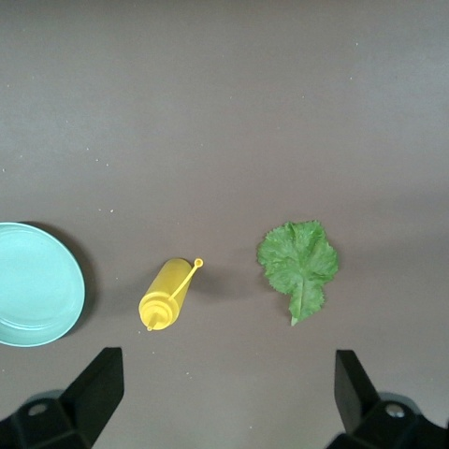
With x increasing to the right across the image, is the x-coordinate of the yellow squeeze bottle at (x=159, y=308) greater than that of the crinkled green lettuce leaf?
no

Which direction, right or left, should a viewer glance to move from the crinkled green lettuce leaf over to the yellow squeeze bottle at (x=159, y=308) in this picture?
left

